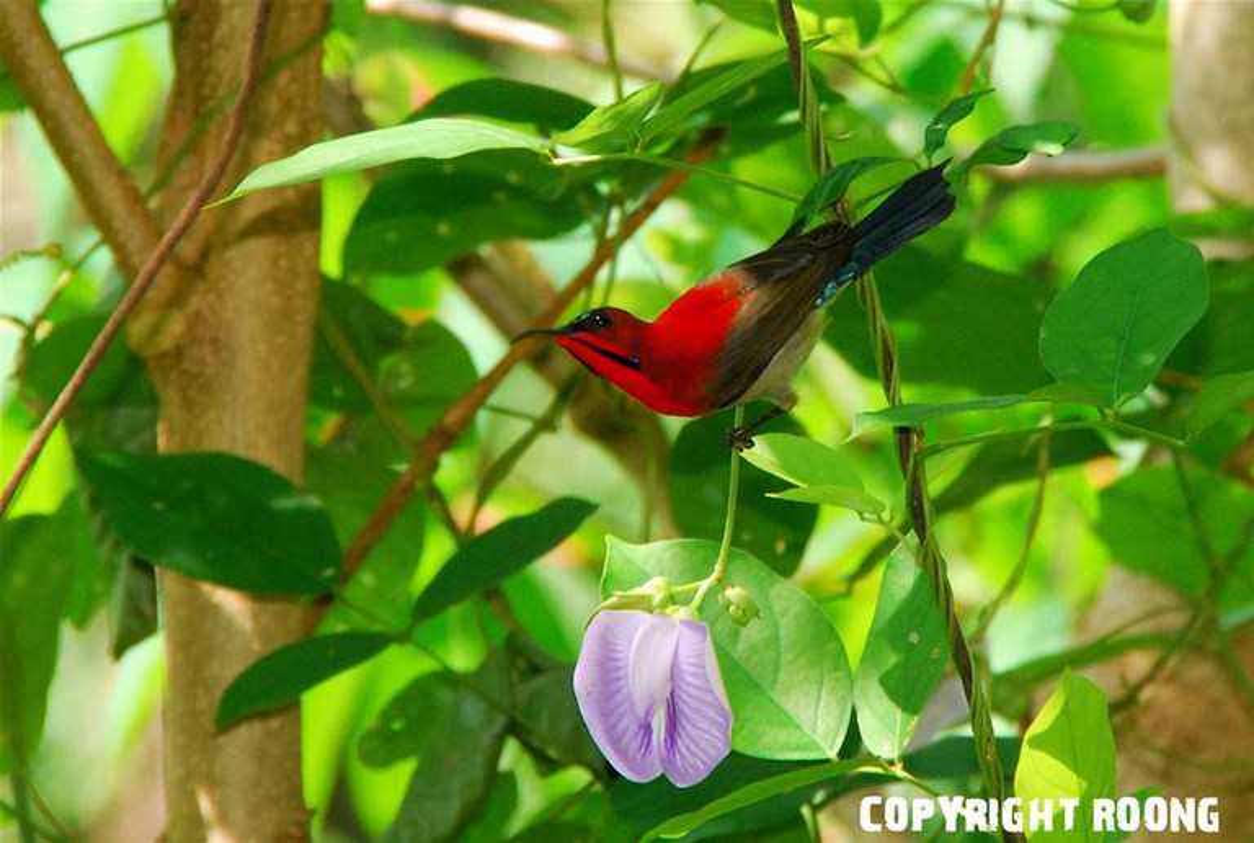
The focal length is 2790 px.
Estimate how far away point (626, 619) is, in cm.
58.8
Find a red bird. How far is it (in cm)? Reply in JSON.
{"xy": [748, 316], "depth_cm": 67.2}
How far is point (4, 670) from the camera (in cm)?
82.5
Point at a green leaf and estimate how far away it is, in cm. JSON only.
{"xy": [387, 151], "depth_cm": 57.4}
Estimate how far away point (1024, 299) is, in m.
0.82
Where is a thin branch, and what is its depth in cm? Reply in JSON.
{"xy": [503, 366], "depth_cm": 81.4}
